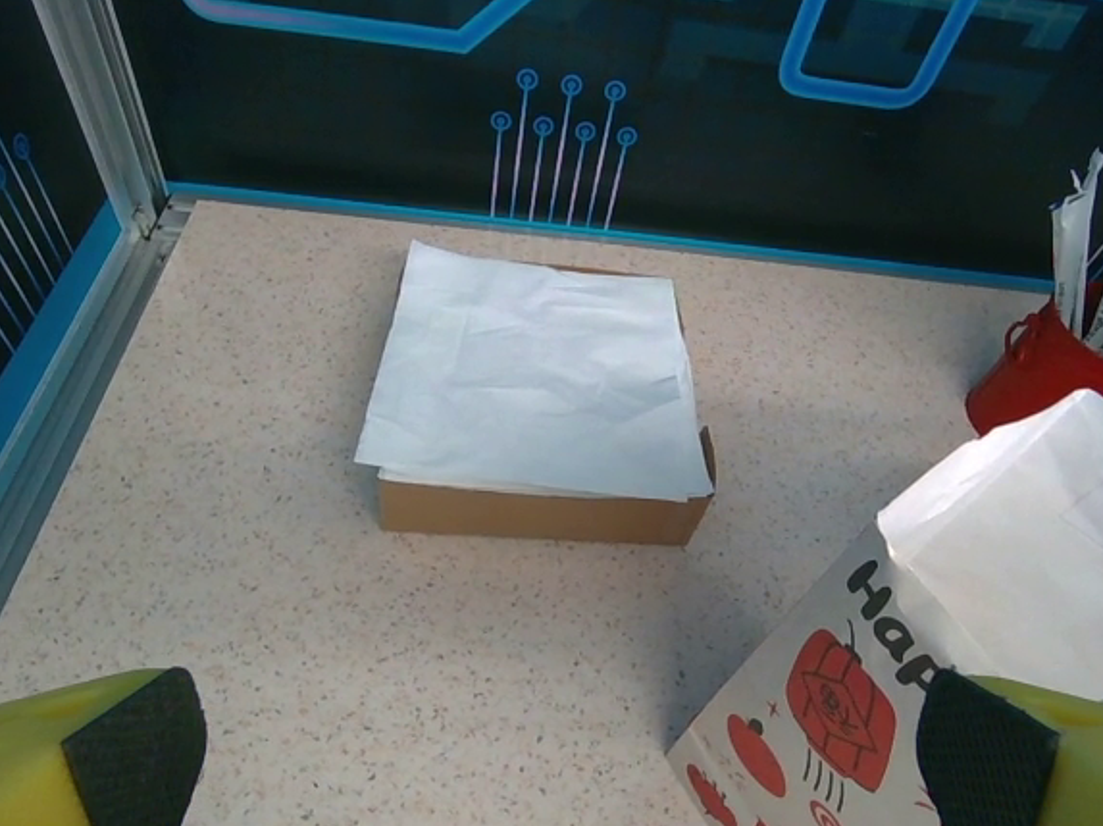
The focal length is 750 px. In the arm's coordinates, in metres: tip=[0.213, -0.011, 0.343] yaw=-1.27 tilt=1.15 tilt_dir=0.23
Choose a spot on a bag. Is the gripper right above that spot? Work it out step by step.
Bag: at (840, 724)
Spot straight below the gripper: below the image
Offset right in the image ≈ 0.120 m
Offset up in the image ≈ 0.052 m
Image right, in the arm's axes = (cos(yaw), sin(yaw)) = (cos(-1.27), sin(-1.27)) = (0.296, -0.955)
Image up, in the arm's axes = (-sin(yaw), cos(yaw)) = (0.955, 0.296)
Move = offset right × image right + offset up × image up = 0.120 × (0.296, -0.955) + 0.052 × (0.955, 0.296) = (0.085, -0.099) m
Target = tip + move = (0.213, -0.011) + (0.085, -0.099) = (0.298, -0.110) m
Distance to move = √(0.085² + (-0.099)²) = 0.130 m
Lined up (within 0.02 m)? 0.130 ≥ 0.02, so no
